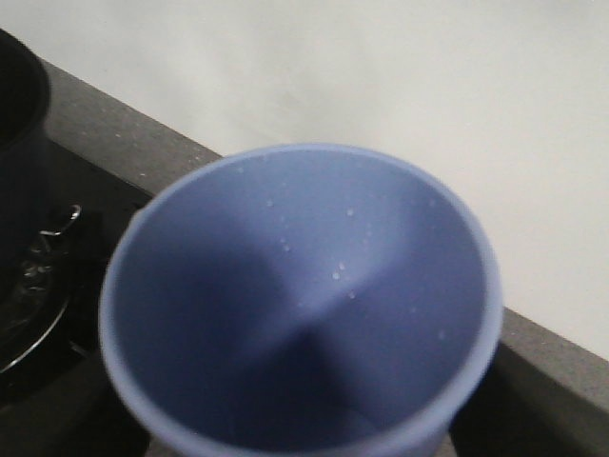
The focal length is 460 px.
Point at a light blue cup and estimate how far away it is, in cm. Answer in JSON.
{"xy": [303, 303], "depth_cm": 13.7}
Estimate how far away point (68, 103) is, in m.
0.49
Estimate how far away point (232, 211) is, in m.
0.12
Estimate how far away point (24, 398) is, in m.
0.27
